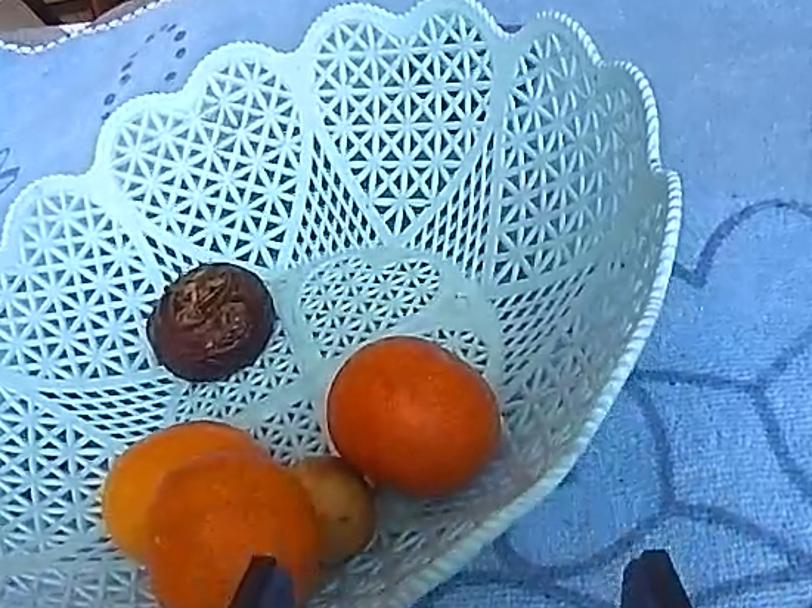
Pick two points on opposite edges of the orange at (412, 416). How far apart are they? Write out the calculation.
True size ≈ 3.4 cm
Endpoints: (363, 475), (460, 360)
Size in pixels = √((460 - 363)² + (475 - 360)²) = 150 px
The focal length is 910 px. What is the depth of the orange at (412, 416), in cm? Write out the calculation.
Distance from the camera = focal length × true size / size in pixels = 910 × 3.4 / 150 = 20.6 cm
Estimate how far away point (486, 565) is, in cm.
20.0
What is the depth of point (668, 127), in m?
0.282
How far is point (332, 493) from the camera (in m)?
0.200
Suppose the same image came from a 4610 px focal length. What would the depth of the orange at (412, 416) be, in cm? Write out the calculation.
Distance from the camera = focal length × true size / size in pixels = 4610 × 3.4 / 150 = 104.5 cm
